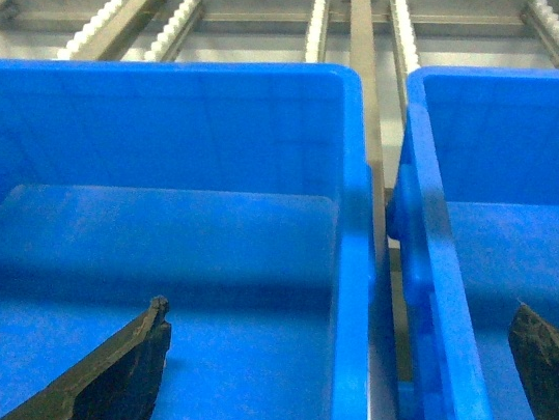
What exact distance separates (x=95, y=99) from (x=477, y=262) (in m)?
0.411

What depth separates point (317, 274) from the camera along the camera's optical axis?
40.9cm

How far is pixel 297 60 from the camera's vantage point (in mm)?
969

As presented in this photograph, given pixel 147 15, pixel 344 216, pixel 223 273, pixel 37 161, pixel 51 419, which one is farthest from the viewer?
pixel 147 15

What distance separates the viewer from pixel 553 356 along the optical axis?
8.1cm

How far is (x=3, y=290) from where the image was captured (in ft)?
1.396

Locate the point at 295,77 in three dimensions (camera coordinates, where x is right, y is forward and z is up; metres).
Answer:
(0.014, 0.368, 0.116)

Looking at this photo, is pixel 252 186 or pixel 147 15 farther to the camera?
pixel 147 15

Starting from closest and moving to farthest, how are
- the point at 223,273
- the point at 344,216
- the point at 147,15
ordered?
the point at 344,216
the point at 223,273
the point at 147,15

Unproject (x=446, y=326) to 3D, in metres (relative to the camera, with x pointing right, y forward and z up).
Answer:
(0.080, 0.194, -0.056)

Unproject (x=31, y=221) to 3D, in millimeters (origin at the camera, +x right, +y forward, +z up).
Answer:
(-280, 483, -13)

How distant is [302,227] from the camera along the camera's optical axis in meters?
0.447

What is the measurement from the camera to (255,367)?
352 mm

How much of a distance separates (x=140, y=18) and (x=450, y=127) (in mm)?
713

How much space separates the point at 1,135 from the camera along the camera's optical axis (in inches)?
18.30

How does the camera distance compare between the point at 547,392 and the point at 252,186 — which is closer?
the point at 547,392

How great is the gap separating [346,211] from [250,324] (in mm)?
178

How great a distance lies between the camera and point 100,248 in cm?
45.3

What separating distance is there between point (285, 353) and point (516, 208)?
0.991ft

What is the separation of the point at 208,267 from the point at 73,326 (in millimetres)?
135

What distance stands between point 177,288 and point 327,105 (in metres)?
0.227

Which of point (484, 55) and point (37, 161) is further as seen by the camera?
point (484, 55)

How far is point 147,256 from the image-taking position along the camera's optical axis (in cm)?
44.1
